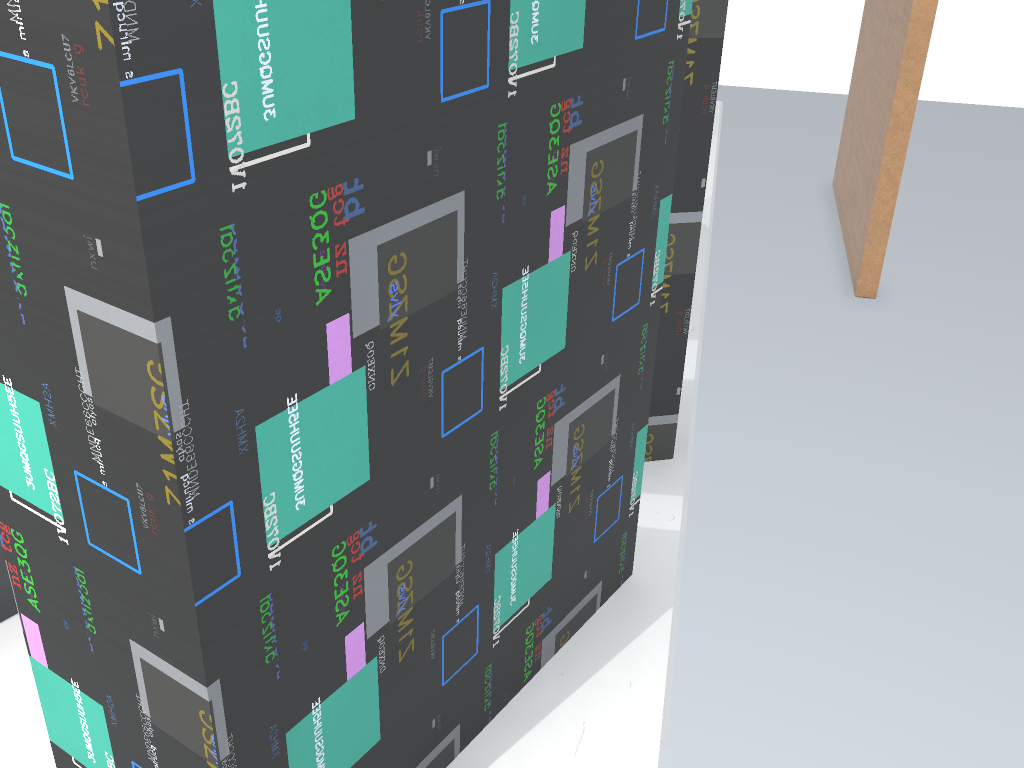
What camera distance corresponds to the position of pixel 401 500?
23.6 cm

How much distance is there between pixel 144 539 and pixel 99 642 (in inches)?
1.62

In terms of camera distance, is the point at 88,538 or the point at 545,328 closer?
the point at 88,538

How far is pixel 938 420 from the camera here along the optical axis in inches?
88.08

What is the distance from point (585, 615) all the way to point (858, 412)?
6.668 ft

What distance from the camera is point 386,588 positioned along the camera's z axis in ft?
0.79

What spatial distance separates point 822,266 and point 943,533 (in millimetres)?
1181

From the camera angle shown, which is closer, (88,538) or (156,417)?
(156,417)

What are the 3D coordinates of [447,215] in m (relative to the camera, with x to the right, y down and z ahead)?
(-0.013, -0.034, 0.219)

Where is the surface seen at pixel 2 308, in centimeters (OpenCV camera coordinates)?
(-8.8, -1.3, 19.0)

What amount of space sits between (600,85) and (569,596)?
0.502 feet

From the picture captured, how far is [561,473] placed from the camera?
299mm

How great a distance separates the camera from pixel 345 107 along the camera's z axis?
18.5 centimetres

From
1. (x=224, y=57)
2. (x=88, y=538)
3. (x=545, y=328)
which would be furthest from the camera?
(x=545, y=328)

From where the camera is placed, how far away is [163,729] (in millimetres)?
219

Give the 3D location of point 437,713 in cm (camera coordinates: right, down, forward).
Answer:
(-1.9, 8.4, 28.1)

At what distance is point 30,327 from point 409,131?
0.07 metres

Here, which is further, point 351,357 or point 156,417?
point 351,357

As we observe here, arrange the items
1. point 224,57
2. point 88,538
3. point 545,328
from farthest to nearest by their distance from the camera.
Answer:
point 545,328 → point 88,538 → point 224,57

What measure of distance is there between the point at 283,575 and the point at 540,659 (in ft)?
0.44

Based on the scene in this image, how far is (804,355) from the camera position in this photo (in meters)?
2.47

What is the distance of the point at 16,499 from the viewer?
0.22 meters

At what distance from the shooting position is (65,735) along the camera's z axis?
0.821ft
